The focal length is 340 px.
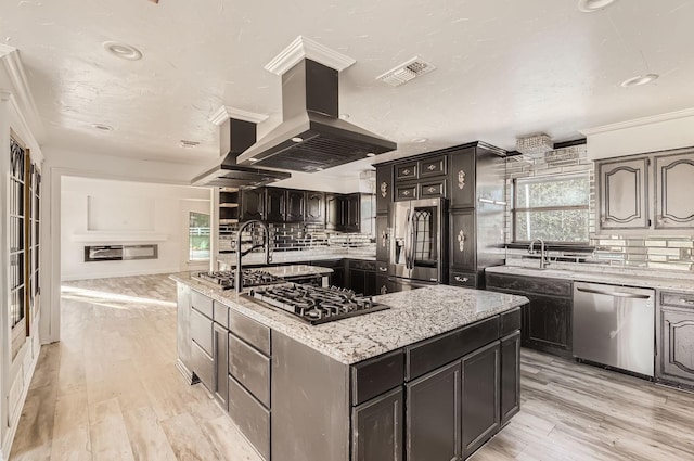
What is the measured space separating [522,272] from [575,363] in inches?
40.8

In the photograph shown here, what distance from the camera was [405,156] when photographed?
195 inches

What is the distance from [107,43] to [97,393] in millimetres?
2711

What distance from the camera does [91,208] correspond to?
9.05 m

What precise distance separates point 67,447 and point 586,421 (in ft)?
11.5

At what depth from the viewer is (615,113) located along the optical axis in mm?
3082

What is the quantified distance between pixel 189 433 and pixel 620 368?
378cm

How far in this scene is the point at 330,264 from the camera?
6.20 m

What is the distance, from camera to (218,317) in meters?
2.43

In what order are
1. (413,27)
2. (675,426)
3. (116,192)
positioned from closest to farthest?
(413,27) < (675,426) < (116,192)

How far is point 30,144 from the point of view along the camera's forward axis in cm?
315

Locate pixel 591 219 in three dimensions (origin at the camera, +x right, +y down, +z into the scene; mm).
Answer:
(2830, -126, 3898)

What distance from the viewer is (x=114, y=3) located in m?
1.57

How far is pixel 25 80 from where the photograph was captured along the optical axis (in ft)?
7.89

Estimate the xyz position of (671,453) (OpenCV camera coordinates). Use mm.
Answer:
(2002, 1377, 2076)

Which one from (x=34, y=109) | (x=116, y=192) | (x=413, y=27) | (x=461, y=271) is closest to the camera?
(x=413, y=27)

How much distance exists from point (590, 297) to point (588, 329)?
1.04ft

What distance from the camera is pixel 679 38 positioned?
74.4 inches

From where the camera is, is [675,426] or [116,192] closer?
[675,426]

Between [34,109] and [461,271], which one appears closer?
[34,109]

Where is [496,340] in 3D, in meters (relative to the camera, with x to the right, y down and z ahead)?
(0.92, 0.68, 2.08)

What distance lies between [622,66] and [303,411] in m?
2.86

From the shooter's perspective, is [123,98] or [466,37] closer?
[466,37]
